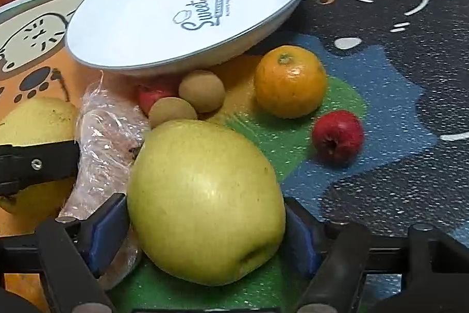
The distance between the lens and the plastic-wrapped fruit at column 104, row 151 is 7 in.
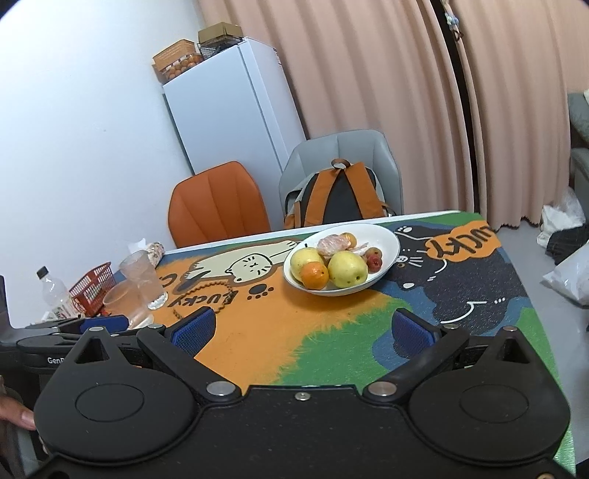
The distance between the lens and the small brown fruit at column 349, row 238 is 20 in.
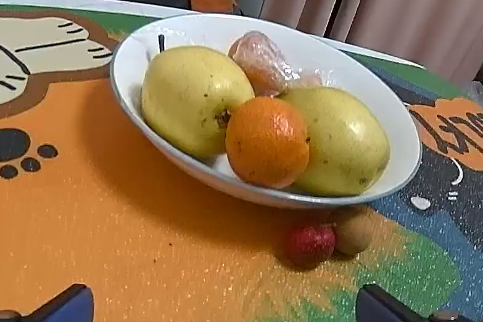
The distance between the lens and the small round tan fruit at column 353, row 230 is 9 in.
